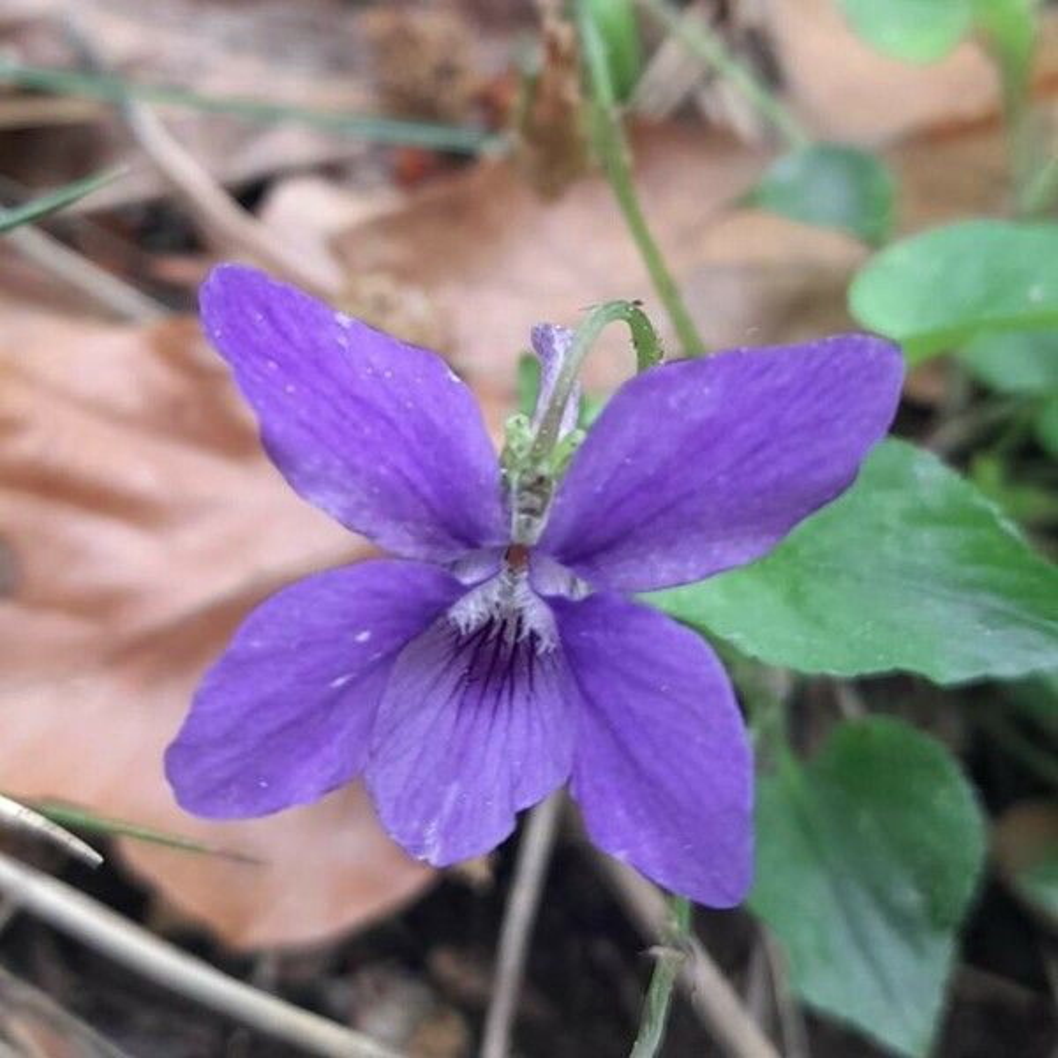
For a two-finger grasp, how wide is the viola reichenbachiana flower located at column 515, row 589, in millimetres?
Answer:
20 mm
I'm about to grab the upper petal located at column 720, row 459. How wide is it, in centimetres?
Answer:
0.5 cm
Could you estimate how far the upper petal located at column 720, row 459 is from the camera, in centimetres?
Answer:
6.8 cm
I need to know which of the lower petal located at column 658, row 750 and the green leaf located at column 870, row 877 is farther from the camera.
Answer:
The green leaf
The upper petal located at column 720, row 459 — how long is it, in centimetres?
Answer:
1.1 cm
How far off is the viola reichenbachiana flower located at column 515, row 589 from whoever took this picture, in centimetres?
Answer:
7.4 cm
